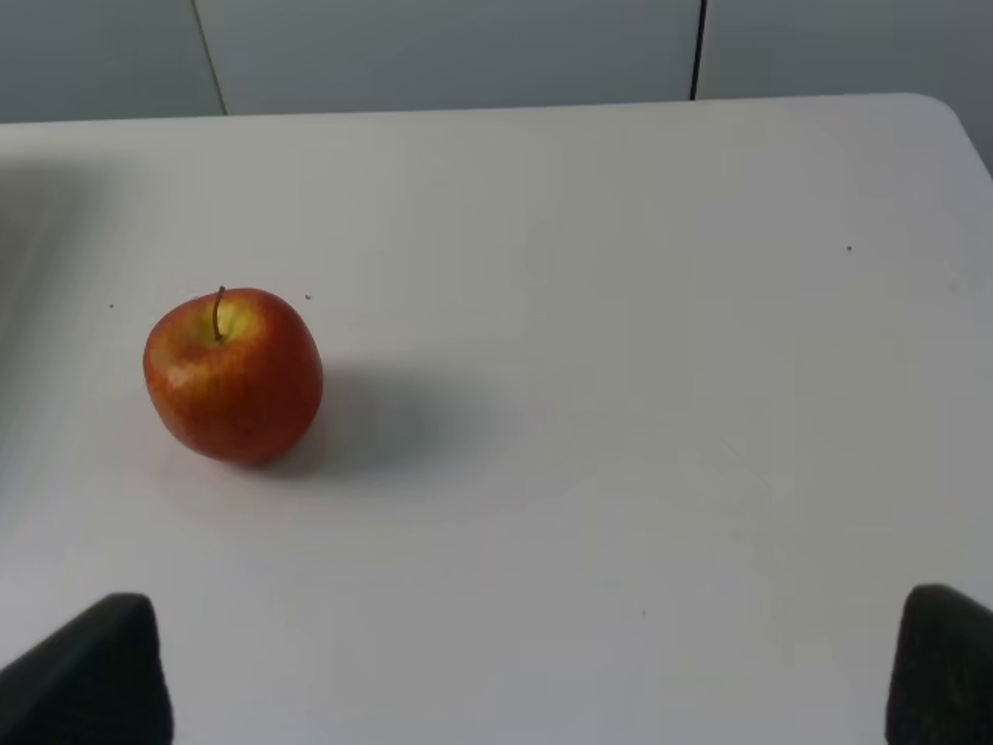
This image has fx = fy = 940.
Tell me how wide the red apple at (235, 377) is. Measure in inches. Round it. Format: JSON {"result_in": 3}
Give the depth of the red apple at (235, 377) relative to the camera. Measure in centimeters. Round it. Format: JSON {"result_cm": 42}
